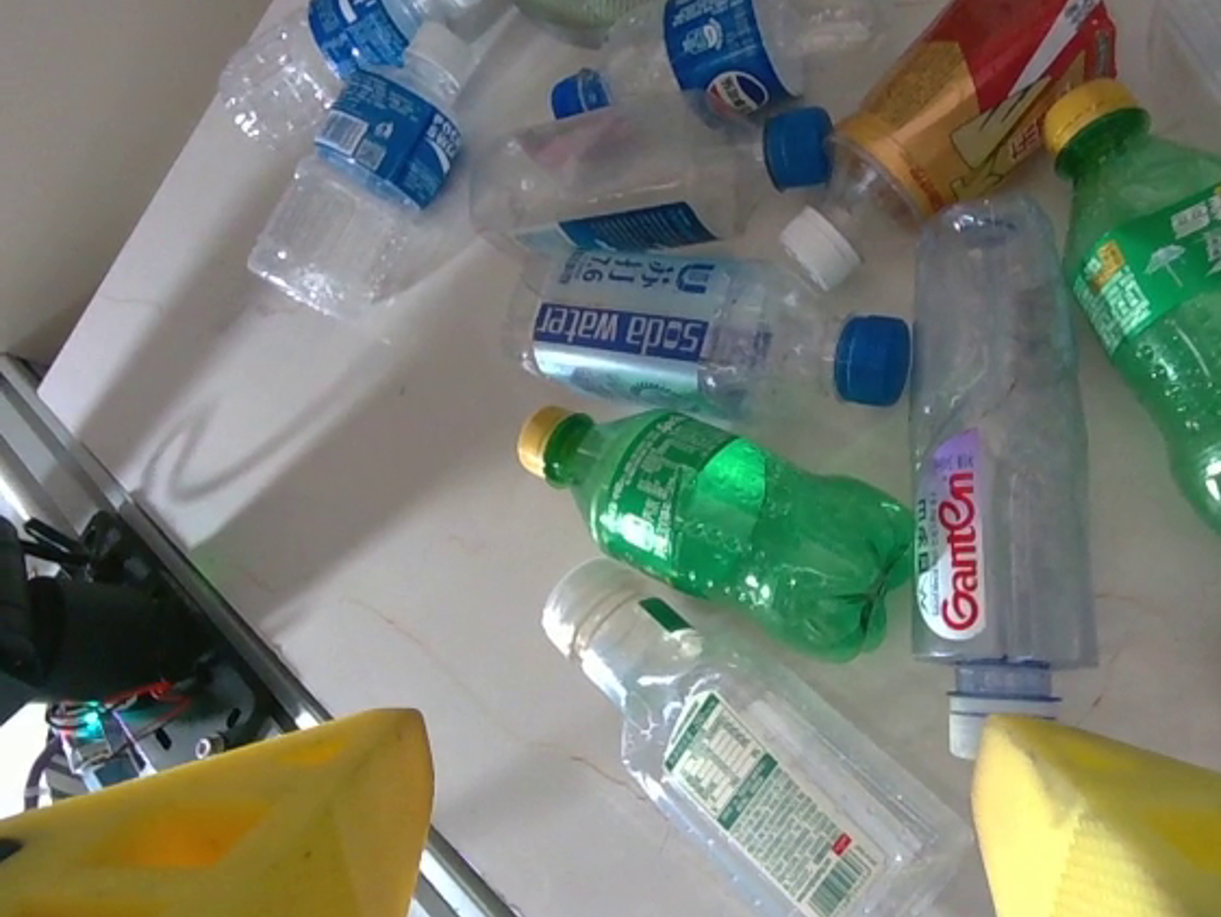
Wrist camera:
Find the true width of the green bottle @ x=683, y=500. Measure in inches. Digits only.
2.3
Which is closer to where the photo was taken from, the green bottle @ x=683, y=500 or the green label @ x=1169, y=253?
green label
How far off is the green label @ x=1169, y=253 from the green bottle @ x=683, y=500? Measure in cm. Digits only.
16.7
